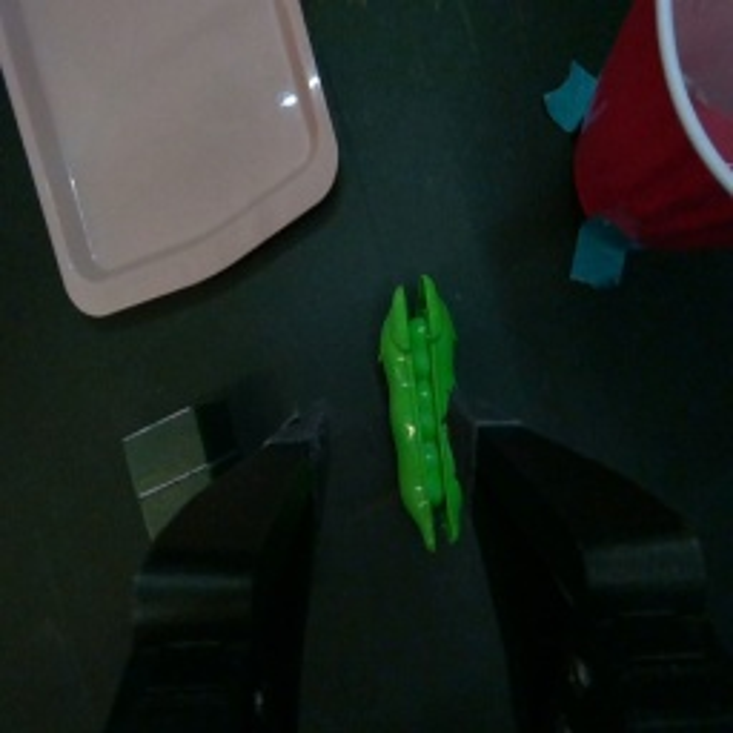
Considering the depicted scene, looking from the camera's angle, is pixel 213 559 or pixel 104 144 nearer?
pixel 213 559

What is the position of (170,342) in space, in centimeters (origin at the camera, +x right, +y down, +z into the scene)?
(-10.4, -0.9, 23.4)

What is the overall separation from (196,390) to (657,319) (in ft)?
0.761

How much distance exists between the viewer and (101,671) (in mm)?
233

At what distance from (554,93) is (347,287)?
12.4 cm

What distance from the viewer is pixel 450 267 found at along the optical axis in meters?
0.225

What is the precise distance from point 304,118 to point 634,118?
0.148 metres

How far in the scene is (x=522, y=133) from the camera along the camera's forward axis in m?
0.223

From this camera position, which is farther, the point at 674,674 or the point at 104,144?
the point at 104,144

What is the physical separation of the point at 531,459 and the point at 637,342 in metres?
0.154

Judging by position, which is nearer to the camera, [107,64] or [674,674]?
[674,674]

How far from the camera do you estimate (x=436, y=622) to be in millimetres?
223

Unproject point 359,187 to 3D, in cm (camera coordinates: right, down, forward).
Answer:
(-0.5, -6.7, 22.9)

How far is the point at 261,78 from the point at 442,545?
200mm

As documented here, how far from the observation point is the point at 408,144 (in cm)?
22.7

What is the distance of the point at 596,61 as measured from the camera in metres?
0.219

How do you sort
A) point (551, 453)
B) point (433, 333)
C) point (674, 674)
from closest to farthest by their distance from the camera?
point (674, 674) → point (551, 453) → point (433, 333)

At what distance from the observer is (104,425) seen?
236 millimetres

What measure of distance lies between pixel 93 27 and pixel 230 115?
0.273 ft

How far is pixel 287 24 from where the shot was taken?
226 mm

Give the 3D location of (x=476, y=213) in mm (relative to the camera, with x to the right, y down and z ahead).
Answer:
(54, -56, 224)

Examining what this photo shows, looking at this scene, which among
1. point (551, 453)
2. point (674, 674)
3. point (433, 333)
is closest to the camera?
point (674, 674)

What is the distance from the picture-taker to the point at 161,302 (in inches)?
9.25
